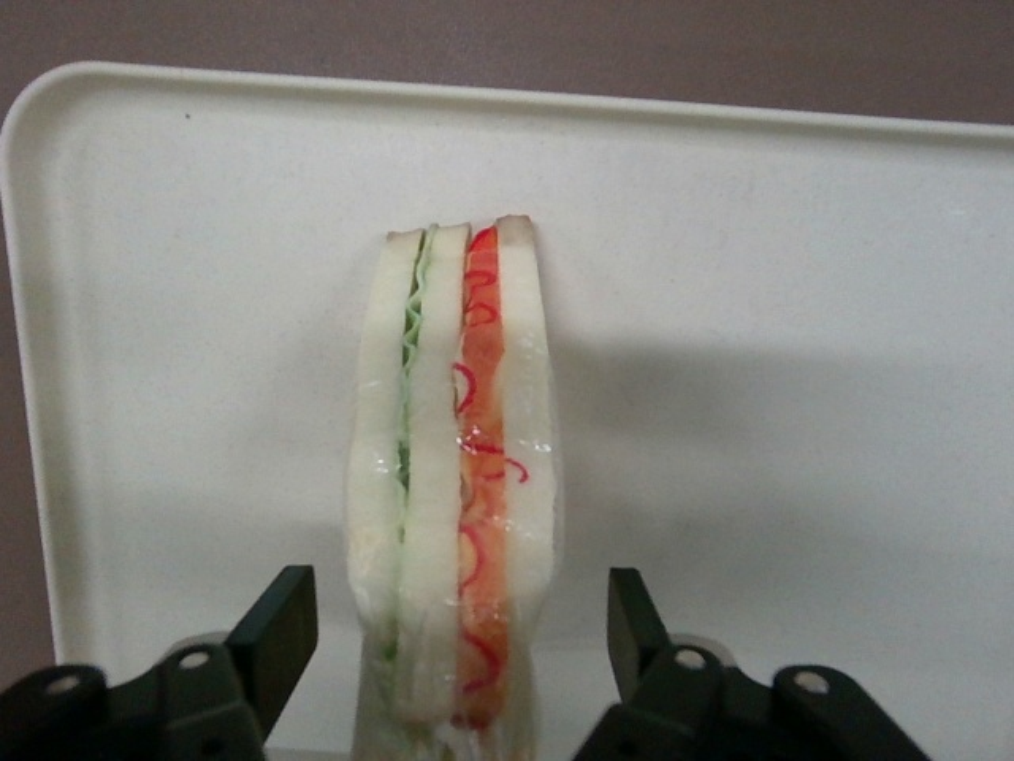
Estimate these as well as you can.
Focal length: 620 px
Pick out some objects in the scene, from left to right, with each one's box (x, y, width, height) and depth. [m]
white tray: [2, 63, 1012, 698]; 0.202 m
wrapped sandwich: [347, 216, 212, 545]; 0.134 m

